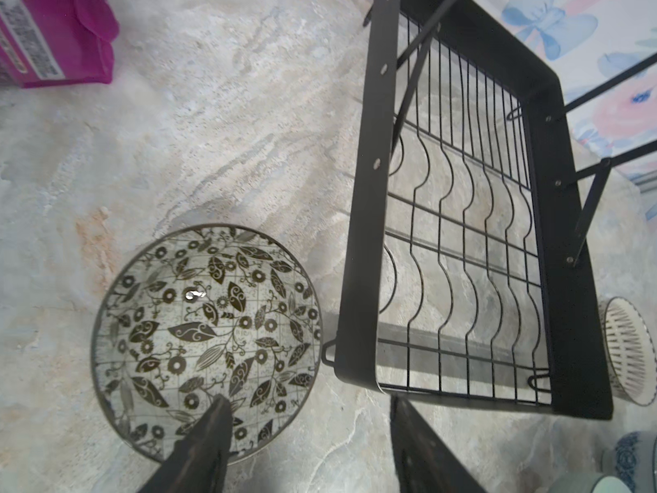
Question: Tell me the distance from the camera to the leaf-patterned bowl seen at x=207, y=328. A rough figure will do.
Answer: 19 centimetres.

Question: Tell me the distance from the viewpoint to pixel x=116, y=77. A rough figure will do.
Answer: 20 centimetres.

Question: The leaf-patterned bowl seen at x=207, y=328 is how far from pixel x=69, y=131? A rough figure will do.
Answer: 16 centimetres.

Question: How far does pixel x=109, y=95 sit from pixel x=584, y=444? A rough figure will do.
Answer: 60 centimetres.

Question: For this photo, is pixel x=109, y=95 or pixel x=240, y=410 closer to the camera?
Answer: Pixel x=240, y=410.

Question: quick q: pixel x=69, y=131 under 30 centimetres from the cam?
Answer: Yes.

